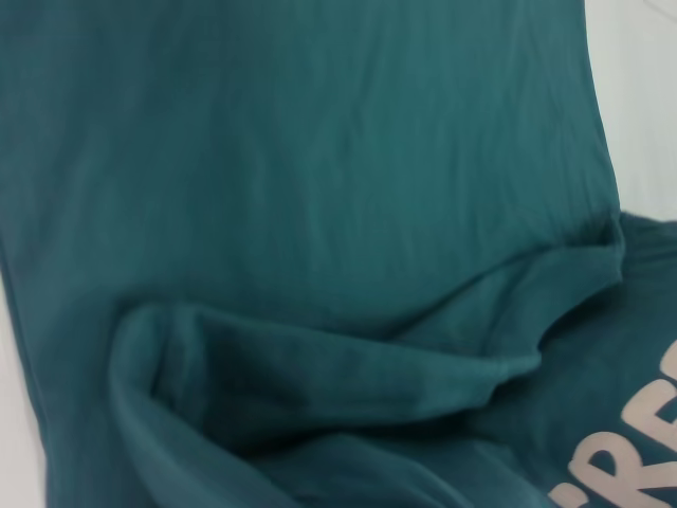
* **camera depth of the surface at 20,336:** 8.8 inches
* **lens-to-surface at 378,65 distance:** 14.7 inches
* **nearest to cam (the surface at 213,123|the surface at 352,93):** the surface at 213,123
